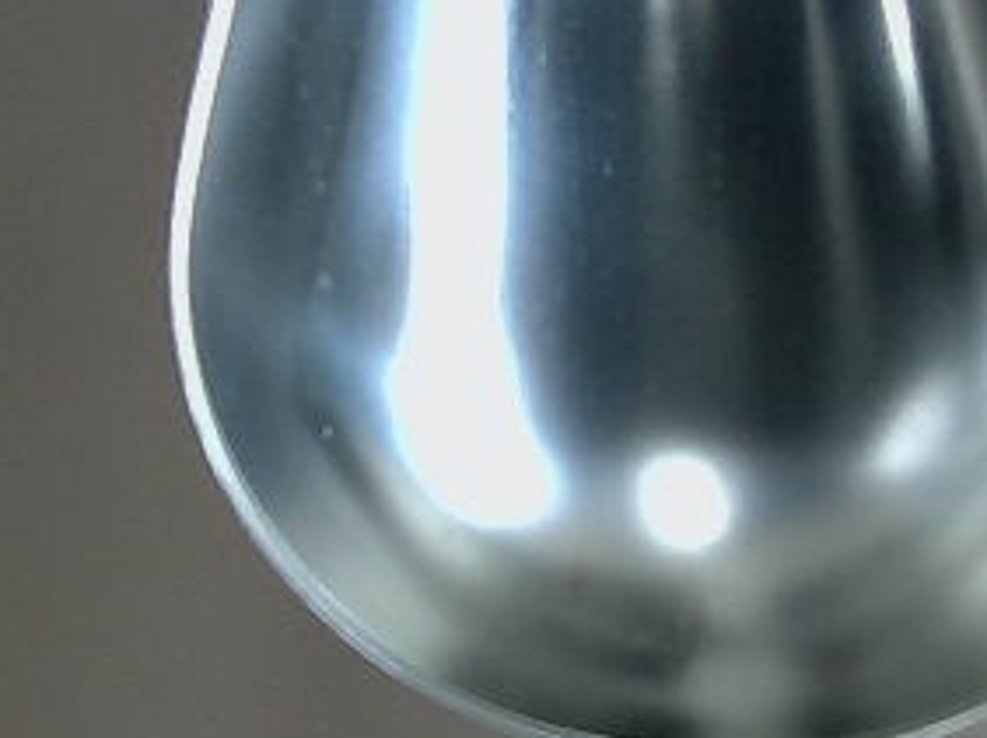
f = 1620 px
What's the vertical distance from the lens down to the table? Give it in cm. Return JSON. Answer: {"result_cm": 26.8}
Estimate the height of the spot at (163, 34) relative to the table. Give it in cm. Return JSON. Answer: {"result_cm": 0.0}
